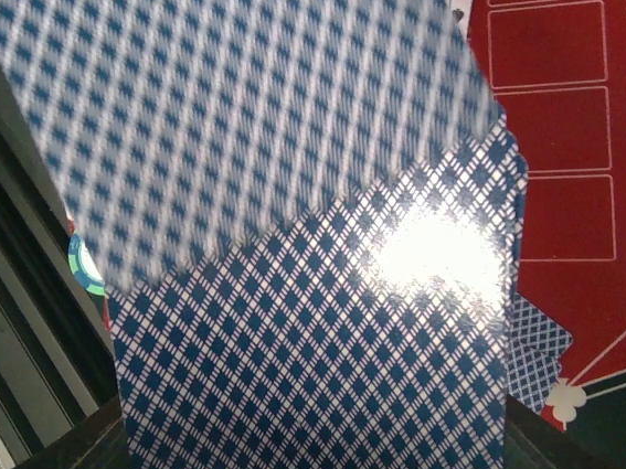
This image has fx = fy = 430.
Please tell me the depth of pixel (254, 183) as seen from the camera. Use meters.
It's 0.065 m away.
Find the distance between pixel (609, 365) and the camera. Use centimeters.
Estimated at 17.4 cm.
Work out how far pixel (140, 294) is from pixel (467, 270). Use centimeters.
Looks like 4.9 cm.
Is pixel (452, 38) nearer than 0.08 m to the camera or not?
Yes
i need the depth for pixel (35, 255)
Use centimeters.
About 22.9 cm from the camera.
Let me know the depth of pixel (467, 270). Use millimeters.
Approximately 64 mm.
